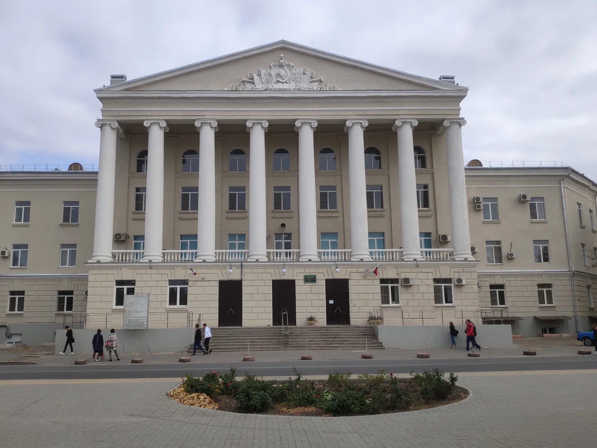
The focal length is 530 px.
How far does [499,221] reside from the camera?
4429cm

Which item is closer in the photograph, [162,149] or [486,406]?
[486,406]

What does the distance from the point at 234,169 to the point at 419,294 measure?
16342mm

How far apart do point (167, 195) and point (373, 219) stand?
15.4m

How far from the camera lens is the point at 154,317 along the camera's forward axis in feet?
110

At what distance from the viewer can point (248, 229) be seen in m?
38.4

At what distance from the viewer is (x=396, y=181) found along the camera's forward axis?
4026 cm

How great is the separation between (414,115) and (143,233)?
21388mm

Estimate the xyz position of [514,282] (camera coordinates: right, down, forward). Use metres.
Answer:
(17.32, 4.70, 43.32)

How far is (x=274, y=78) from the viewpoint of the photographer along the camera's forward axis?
37669mm

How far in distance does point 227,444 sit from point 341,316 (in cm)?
2636

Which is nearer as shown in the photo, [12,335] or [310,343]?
[310,343]

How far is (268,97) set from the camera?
3720 centimetres

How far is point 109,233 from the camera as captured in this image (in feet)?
116

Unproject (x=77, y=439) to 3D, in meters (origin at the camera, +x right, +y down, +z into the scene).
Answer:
(-3.88, 3.79, 9.16)

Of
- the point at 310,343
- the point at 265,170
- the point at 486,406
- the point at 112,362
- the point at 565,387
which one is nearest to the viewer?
the point at 486,406

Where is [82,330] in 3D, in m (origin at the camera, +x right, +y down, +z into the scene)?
(-12.99, 6.40, 31.49)

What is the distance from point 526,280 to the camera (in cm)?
4335

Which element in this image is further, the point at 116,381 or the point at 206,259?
the point at 206,259

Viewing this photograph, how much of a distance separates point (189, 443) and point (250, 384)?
10.4 ft

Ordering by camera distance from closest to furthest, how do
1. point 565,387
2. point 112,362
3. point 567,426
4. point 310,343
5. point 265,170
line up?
point 567,426
point 565,387
point 112,362
point 310,343
point 265,170

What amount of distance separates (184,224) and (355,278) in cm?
1342

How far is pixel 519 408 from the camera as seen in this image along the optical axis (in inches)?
463
